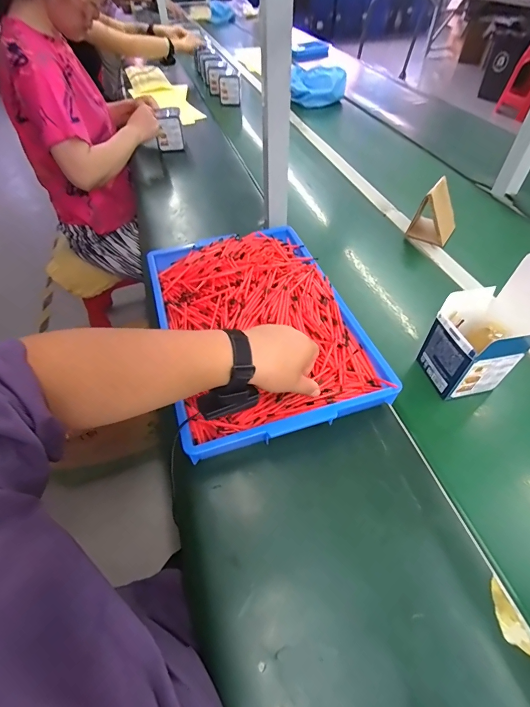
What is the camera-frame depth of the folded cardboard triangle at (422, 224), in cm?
74.4
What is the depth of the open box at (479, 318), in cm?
46.3
